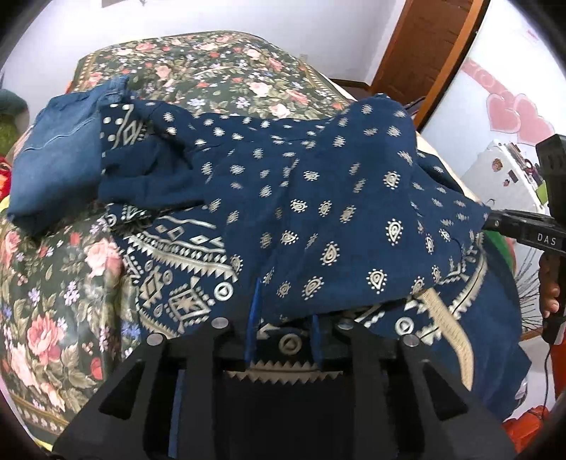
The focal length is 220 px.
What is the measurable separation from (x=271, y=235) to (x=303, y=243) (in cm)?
3.6

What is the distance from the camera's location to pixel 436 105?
2.797 feet

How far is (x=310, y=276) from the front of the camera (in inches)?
3.69

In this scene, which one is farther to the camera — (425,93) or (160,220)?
(425,93)

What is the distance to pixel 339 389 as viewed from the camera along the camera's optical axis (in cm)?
8.4

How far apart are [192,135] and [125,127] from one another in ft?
0.282

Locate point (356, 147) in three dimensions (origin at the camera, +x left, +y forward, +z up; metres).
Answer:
(-0.042, 0.116, 0.047)

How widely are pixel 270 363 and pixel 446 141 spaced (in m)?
1.359

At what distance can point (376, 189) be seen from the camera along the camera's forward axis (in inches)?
3.84

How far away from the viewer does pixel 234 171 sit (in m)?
0.189

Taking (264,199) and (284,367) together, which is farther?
(264,199)

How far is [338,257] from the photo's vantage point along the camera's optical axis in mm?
91

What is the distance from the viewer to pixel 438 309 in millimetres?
106

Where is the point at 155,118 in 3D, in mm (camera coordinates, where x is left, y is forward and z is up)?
(140, 185, 119)

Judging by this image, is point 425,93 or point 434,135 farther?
point 425,93

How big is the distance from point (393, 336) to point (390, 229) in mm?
61

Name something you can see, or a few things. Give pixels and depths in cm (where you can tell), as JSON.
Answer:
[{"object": "floral bedspread", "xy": [212, 71], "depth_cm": 32.3}, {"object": "wooden door", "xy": [425, 42]}]

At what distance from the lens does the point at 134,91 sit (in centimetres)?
34.9
